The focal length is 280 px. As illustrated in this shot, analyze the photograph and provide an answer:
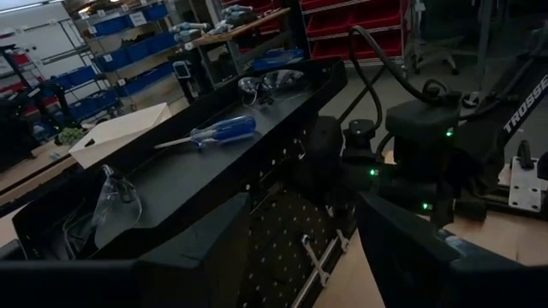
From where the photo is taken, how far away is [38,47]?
13.617ft

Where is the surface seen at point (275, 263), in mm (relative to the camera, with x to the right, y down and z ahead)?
(-1, 185, 476)

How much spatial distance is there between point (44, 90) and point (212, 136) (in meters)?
2.59

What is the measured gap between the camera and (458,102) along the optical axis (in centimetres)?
27.7

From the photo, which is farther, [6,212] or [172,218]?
[6,212]

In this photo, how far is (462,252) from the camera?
61mm

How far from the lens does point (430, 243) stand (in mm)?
65

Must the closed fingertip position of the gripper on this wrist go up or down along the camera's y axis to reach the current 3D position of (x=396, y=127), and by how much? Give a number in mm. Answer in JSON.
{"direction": "up", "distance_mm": 49}

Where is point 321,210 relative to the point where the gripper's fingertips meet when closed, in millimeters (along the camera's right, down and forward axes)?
(85, 92, 466)

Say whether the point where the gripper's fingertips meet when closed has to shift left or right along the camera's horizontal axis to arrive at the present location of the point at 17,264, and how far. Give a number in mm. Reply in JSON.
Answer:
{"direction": "left", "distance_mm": 43}

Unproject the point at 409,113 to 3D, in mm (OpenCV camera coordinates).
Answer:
(137, -44, 283)

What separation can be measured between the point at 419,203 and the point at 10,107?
258.2 centimetres

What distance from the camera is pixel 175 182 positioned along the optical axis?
327 millimetres

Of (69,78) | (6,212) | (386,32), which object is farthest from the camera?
(69,78)

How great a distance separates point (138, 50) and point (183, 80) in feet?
5.77

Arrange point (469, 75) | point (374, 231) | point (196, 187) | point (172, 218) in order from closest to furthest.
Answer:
point (374, 231) < point (172, 218) < point (196, 187) < point (469, 75)

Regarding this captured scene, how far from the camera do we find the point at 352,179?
1.097 feet

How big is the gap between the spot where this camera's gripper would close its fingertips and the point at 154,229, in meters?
0.14

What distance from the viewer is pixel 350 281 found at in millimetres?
573

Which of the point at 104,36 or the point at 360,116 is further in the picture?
the point at 104,36

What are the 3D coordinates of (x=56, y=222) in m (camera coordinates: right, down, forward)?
(-0.268, 0.080, 0.335)

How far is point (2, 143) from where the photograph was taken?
180.9cm

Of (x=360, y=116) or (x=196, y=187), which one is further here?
(x=360, y=116)

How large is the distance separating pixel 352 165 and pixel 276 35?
378.9cm

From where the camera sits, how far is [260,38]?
375.0 centimetres

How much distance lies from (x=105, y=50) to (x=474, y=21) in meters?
5.31

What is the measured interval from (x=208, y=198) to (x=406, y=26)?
3.58 metres
